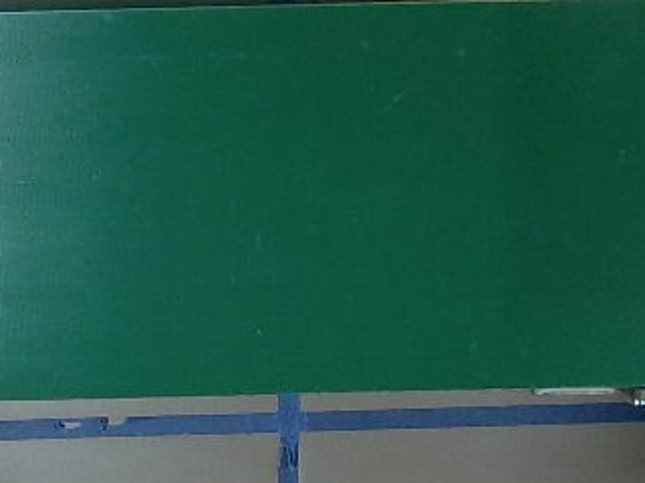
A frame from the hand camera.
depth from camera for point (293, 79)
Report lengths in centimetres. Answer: 36.2 centimetres.
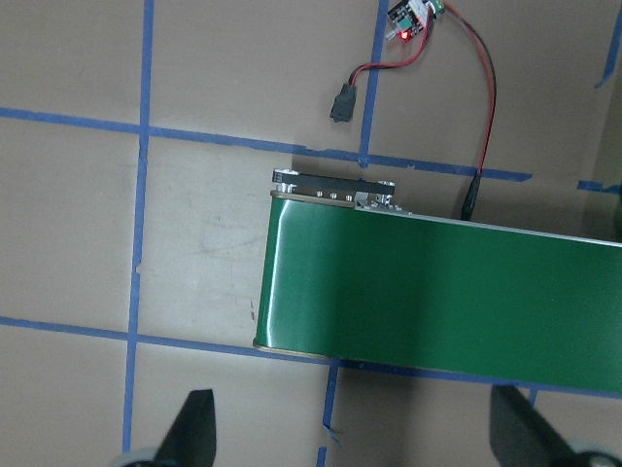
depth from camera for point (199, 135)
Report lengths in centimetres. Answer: 48.8 centimetres.
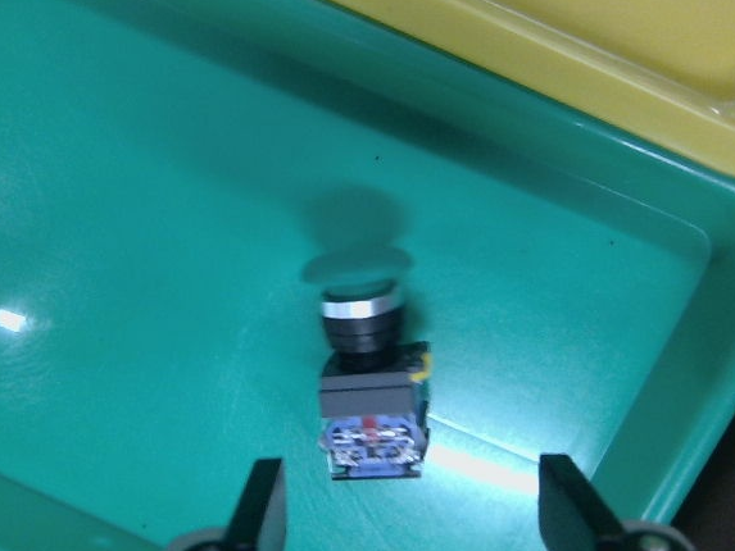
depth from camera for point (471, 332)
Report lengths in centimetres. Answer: 23.7 centimetres.
